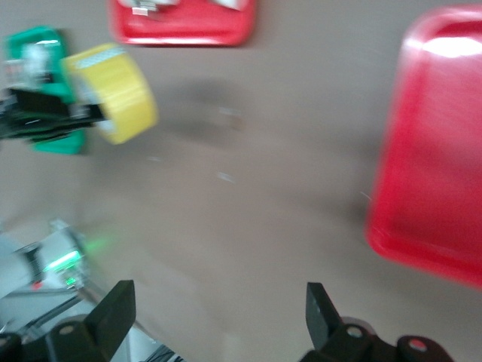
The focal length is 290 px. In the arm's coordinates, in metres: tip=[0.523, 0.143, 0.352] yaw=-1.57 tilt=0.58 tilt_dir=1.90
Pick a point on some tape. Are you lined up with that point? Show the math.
Tape: pixel (108, 78)
Spot straight below the gripper: (352, 162)
Offset right in the picture ≈ -0.253 m
Offset up in the picture ≈ 0.124 m
Picture right, in the arm's axes = (cos(yaw), sin(yaw)) = (cos(-1.57), sin(-1.57)) = (0.001, -1.000)
Picture up, in the arm's axes = (-sin(yaw), cos(yaw)) = (1.000, 0.001)
Move = offset right × picture right + offset up × picture up = -0.253 × (0.001, -1.000) + 0.124 × (1.000, 0.001) = (0.124, 0.253) m
New position = tip + move = (0.523, 0.143) + (0.124, 0.253) = (0.647, 0.396) m
Distance to move = √(0.124² + 0.253²) = 0.282 m
Lined up (within 0.02 m)? 0.282 ≥ 0.02, so no
